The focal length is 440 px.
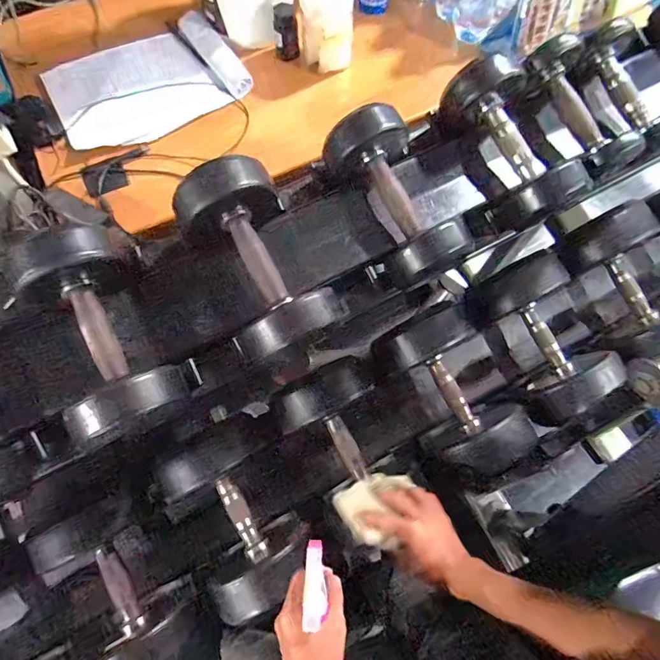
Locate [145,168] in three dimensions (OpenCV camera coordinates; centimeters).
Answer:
(-32.2, -28.2, 77.5)

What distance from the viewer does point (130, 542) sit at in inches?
30.96

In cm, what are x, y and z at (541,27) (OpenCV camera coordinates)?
(39.5, -56.5, 83.0)

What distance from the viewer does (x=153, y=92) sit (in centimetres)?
83.6

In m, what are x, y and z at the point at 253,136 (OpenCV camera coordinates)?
(-0.145, -0.364, 0.836)

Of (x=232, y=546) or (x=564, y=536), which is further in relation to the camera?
(x=564, y=536)

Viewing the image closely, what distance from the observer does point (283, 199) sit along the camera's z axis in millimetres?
679

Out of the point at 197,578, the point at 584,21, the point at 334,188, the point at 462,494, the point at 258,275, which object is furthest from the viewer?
the point at 462,494

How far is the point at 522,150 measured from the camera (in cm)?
65.1

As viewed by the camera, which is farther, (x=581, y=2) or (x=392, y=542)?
(x=581, y=2)

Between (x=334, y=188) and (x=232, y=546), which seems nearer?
(x=334, y=188)

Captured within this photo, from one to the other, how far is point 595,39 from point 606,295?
473mm

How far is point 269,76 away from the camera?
2.781ft

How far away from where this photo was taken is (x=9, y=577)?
0.752 m

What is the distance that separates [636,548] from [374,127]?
2.705 ft

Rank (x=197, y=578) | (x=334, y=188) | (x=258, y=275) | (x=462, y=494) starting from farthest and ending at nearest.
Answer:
(x=462, y=494), (x=197, y=578), (x=334, y=188), (x=258, y=275)

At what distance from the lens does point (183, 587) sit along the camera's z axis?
2.526 ft

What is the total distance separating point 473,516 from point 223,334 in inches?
38.54

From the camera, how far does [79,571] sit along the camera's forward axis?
0.820 meters

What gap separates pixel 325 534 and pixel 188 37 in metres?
0.971

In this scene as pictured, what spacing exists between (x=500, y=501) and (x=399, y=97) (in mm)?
1071

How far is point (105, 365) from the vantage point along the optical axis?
538 millimetres

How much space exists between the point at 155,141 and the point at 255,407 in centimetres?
50.3
